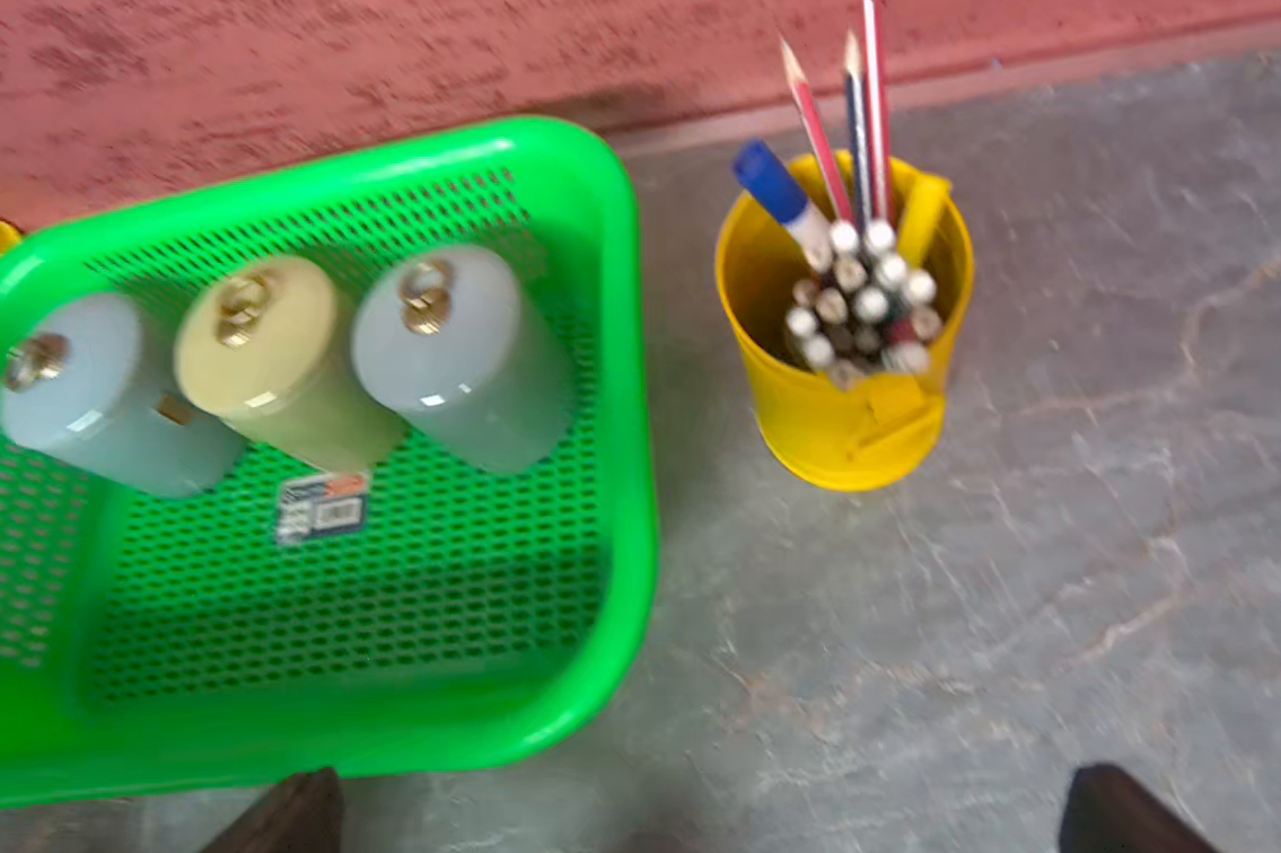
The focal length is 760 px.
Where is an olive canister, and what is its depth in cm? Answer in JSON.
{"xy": [262, 344], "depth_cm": 34.5}
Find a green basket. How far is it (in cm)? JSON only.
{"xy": [66, 635], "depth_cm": 40.5}
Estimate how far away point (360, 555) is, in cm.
39.7
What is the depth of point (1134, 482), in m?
0.339
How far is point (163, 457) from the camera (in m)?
0.395
